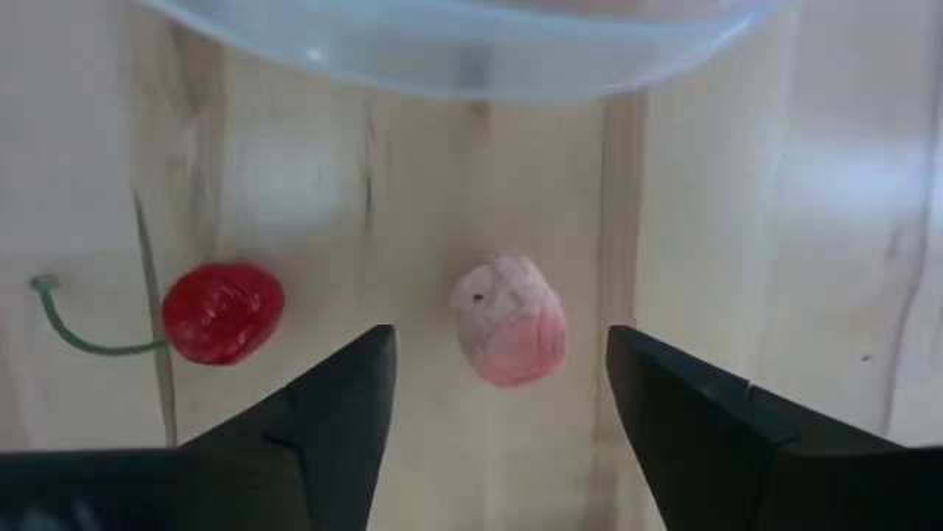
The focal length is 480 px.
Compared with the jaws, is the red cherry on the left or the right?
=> Left
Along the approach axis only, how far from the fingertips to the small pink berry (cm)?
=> 0.5 cm
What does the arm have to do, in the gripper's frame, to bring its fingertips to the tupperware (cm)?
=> Left by 1.3 cm, then up by 6.6 cm, then forward by 3.7 cm
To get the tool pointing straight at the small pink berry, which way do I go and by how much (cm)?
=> Left by 0.2 cm, then up by 0.5 cm
